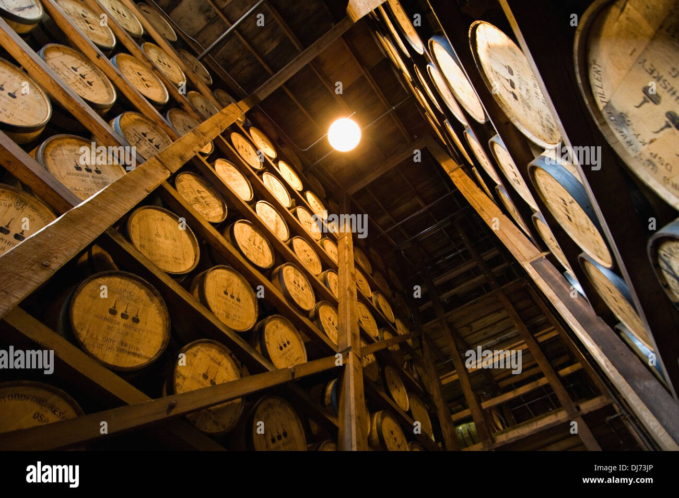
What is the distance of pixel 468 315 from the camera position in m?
7.27

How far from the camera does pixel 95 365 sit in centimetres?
203

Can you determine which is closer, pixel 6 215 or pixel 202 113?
pixel 6 215

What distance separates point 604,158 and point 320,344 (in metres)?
3.09

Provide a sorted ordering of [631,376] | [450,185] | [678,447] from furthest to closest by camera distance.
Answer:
[450,185] > [631,376] > [678,447]

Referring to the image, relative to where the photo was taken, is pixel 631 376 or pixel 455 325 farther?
pixel 455 325

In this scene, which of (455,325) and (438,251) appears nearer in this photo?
(455,325)

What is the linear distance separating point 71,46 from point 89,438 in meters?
3.60

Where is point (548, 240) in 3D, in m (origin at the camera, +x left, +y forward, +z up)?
(-1.80, 3.40, 0.07)

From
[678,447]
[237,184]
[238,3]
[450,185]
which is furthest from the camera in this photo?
[450,185]

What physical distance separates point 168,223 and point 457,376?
203 inches

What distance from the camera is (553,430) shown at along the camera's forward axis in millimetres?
4773

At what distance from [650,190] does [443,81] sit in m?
2.52

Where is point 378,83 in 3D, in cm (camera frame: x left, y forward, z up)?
(-74, 741, 310)

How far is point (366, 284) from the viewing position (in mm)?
6617

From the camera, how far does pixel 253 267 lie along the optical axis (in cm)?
390

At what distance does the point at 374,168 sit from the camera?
26.7 feet

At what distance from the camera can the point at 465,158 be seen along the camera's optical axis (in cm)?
555

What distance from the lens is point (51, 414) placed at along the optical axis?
6.22 ft

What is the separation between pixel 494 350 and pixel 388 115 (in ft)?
15.4

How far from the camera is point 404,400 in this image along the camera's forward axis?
5102mm

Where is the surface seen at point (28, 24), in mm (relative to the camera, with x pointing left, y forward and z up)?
(2477, 3143, 1785)

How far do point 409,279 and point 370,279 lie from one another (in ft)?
7.74
